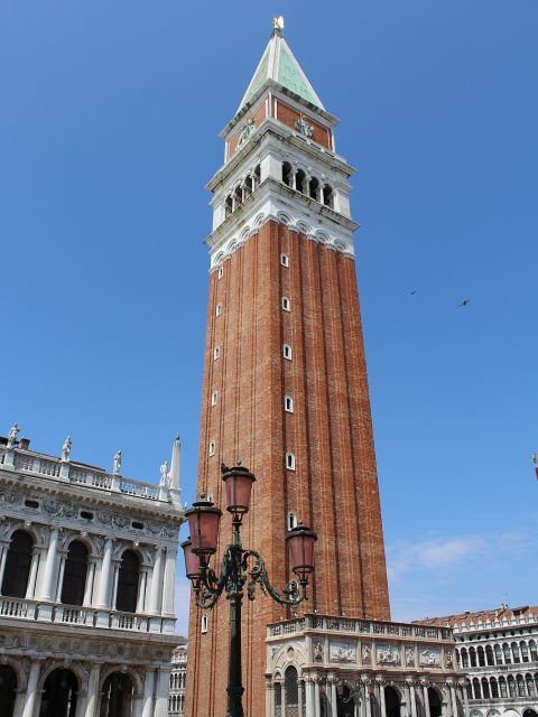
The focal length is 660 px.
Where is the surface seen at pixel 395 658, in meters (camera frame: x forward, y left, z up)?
(31.56, -6.01, -14.29)

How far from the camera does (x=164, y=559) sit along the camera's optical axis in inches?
1229

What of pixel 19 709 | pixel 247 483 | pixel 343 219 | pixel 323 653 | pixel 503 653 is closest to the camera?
pixel 247 483

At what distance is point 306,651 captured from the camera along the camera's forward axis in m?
29.1

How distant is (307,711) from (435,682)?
766 centimetres

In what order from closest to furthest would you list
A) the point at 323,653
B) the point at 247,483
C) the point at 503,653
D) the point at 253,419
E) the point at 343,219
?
the point at 247,483, the point at 323,653, the point at 253,419, the point at 343,219, the point at 503,653

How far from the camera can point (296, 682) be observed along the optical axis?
29.7 metres

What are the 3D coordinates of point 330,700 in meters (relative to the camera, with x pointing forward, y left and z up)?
(28.48, -2.63, -14.73)

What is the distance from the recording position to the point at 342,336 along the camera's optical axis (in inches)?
1858

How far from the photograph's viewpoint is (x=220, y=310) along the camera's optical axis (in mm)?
49719

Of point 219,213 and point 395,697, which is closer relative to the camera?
point 395,697

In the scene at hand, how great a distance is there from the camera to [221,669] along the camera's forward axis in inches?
1436

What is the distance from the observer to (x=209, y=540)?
490 inches

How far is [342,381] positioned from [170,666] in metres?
21.9

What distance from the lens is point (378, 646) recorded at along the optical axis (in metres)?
31.3

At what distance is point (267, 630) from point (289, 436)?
11.4 metres

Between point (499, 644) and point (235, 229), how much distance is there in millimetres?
54781

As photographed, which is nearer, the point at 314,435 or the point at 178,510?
the point at 178,510

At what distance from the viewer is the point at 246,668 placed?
33.8m

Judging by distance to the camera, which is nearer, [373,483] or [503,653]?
[373,483]

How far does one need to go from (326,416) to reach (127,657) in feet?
64.5

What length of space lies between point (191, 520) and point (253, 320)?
3265 centimetres

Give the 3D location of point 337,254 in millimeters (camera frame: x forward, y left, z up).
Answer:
(51000, -5308, 7984)
